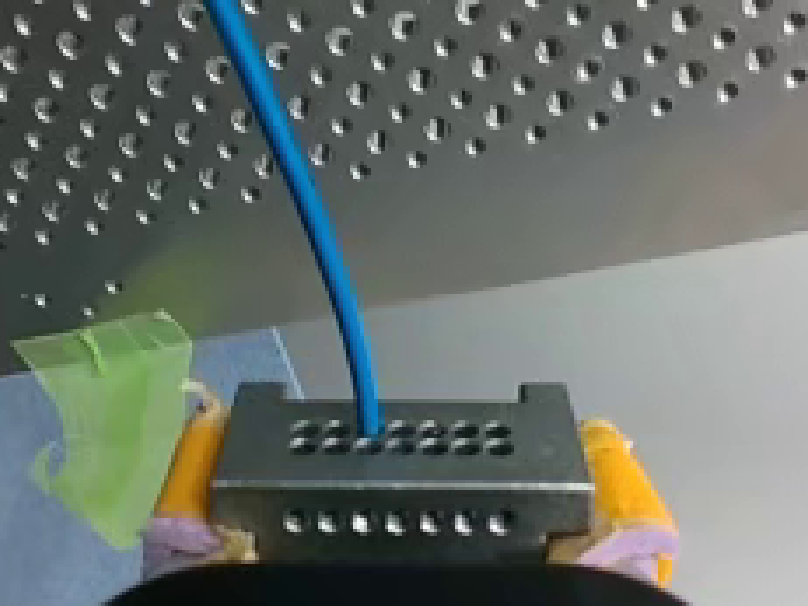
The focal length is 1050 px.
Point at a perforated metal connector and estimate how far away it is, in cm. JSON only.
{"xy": [449, 492], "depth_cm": 11.0}
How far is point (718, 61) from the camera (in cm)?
32.1
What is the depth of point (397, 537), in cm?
11.3
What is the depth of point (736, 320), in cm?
42.9
